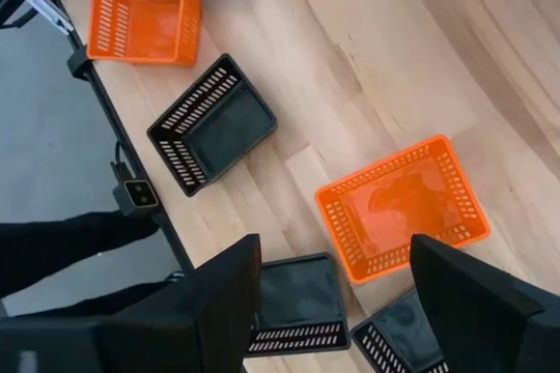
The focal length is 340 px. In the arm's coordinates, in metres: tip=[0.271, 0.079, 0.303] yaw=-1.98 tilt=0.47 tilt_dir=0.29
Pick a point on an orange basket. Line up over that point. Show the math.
Orange basket: pixel (404, 197)
Going straight down, the gripper lands at: (399, 203)
Gap right in the picture ≈ 0.006 m
Gap up in the picture ≈ 0.008 m
Picture right, in the arm's axes = (cos(yaw), sin(yaw)) = (cos(-1.98), sin(-1.98)) = (-0.398, -0.917)
Picture up, in the arm's axes = (-sin(yaw), cos(yaw)) = (0.917, -0.398)
Move = gap right × picture right + gap up × picture up = 0.006 × (-0.398, -0.917) + 0.008 × (0.917, -0.398) = (0.005, -0.009) m
Goal = tip + move = (0.271, 0.079) + (0.005, -0.009) = (0.276, 0.070) m
Distance to move = √(0.005² + (-0.009)²) = 0.010 m
Lined up before moving (within 0.02 m)? 0.010 < 0.02, so yes
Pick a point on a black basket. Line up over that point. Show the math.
Black basket: pixel (218, 120)
Going straight down, the gripper lands at: (399, 203)
Gap right in the picture ≈ -0.249 m
Gap up in the picture ≈ 0.115 m
Picture right, in the arm's axes = (cos(yaw), sin(yaw)) = (cos(-1.98), sin(-1.98)) = (-0.398, -0.917)
Picture up, in the arm's axes = (-sin(yaw), cos(yaw)) = (0.917, -0.398)
Move = gap right × picture right + gap up × picture up = -0.249 × (-0.398, -0.917) + 0.115 × (0.917, -0.398) = (0.205, 0.183) m
Goal = tip + move = (0.271, 0.079) + (0.205, 0.183) = (0.476, 0.262) m
Distance to move = √(0.205² + 0.183²) = 0.275 m
Lined up before moving (within 0.02 m)? 0.275 ≥ 0.02, so no
